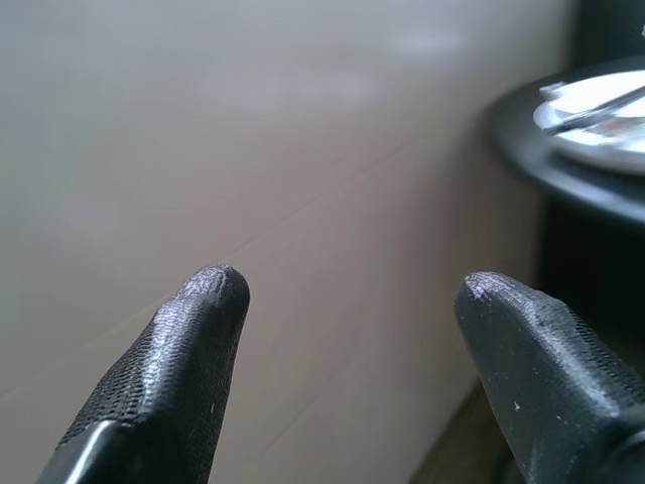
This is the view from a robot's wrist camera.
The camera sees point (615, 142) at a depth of 36.2 cm.
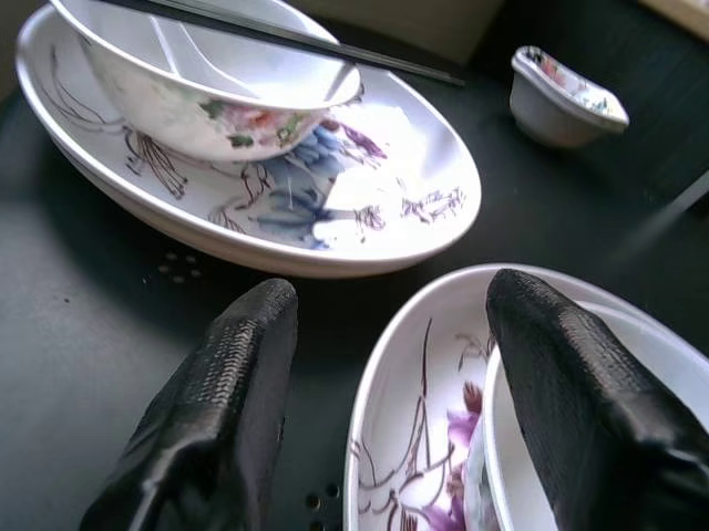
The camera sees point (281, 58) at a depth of 24.8 cm.
